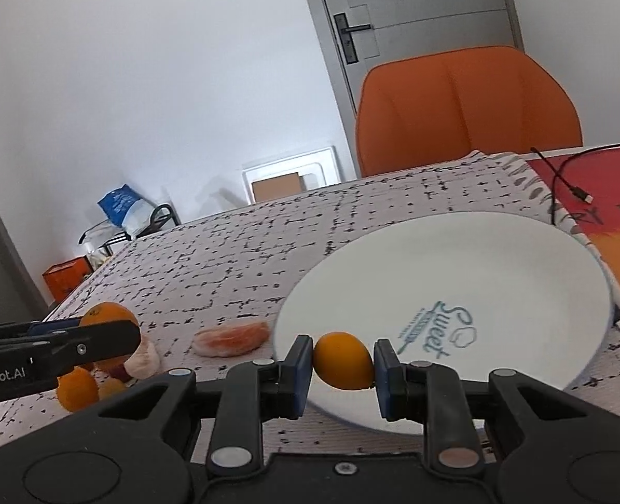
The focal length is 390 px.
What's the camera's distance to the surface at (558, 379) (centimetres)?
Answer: 14.2 centimetres
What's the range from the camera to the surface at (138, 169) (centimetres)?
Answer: 197.1 centimetres
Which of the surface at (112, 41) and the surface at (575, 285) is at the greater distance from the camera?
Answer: The surface at (112, 41)
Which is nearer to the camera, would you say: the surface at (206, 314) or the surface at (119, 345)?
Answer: The surface at (119, 345)
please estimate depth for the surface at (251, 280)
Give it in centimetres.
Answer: 37.8 centimetres
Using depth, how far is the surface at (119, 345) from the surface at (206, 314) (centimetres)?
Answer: 17.4 centimetres
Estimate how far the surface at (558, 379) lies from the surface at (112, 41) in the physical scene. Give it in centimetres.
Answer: 222.7 centimetres
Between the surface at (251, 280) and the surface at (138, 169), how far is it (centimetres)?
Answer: 189.1 centimetres
